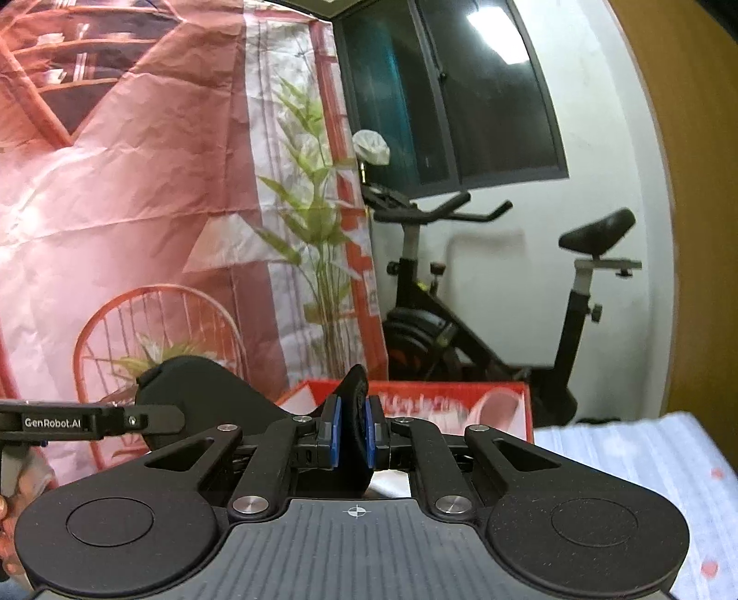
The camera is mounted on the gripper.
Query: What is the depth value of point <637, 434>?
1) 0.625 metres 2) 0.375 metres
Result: 2
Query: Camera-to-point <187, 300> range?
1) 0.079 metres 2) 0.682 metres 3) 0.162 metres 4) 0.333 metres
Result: 2
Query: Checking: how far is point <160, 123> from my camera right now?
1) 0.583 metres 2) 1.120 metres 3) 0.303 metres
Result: 1
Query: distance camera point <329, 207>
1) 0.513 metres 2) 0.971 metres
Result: 2
